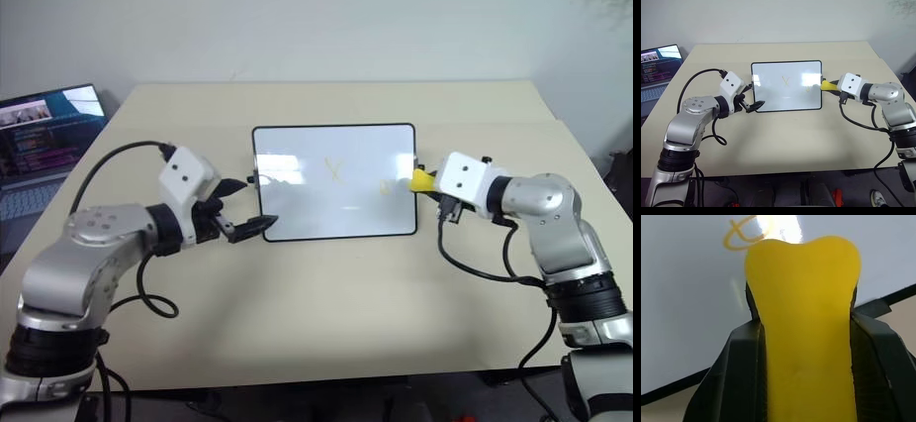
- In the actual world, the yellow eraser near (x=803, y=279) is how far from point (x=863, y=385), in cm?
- 3.2 cm
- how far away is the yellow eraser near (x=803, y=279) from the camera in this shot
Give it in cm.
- 9.6 cm
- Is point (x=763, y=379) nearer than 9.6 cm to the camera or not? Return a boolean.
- true
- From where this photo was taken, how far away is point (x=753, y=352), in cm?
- 7.5 cm
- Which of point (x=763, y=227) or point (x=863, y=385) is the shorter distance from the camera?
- point (x=863, y=385)
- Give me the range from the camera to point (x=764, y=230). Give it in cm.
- 16.1 cm
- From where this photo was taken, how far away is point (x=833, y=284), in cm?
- 9.6 cm
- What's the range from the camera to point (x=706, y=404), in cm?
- 6.6 cm
